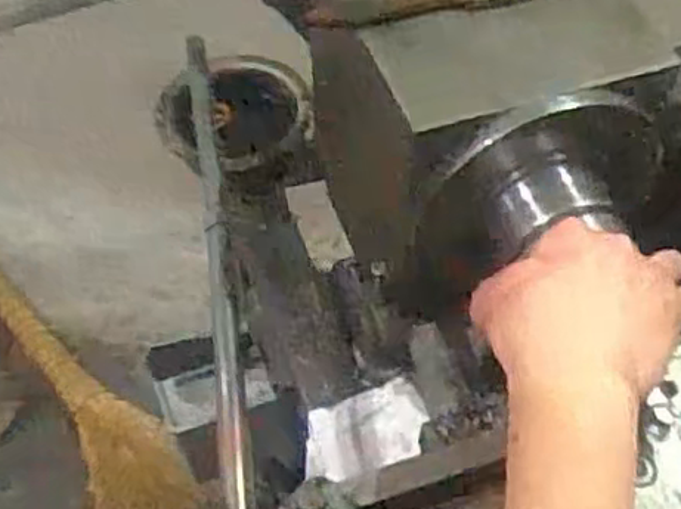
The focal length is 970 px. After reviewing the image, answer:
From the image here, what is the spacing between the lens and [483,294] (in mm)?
462

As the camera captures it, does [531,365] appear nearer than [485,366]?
Yes

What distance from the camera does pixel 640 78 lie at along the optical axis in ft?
1.73

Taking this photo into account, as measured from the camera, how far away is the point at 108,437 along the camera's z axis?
1.51m

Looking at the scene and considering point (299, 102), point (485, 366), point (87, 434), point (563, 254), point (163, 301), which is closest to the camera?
point (563, 254)

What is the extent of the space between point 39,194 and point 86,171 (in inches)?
3.98

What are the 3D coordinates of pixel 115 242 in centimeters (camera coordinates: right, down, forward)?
(-42.2, -2.2, 181.4)

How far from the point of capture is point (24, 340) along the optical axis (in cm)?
162.6

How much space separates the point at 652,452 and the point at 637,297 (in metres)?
0.09

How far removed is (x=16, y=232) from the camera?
1.82m

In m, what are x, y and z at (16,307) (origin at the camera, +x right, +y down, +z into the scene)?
(-0.565, 0.093, 1.682)

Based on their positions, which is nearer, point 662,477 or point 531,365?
point 531,365

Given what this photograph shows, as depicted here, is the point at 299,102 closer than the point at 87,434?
Yes

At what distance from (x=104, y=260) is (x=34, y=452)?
1.359ft

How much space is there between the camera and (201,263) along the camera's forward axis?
5.813 ft

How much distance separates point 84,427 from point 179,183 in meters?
0.54

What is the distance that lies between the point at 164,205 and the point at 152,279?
153 mm

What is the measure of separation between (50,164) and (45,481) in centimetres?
68.5

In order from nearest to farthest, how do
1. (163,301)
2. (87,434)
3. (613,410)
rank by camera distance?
1. (613,410)
2. (87,434)
3. (163,301)

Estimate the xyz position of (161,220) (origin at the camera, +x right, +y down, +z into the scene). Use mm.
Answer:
(-337, -64, 1822)

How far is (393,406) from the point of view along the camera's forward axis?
719 mm

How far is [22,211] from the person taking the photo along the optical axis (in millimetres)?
1847

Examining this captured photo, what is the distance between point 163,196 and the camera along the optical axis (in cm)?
184.4
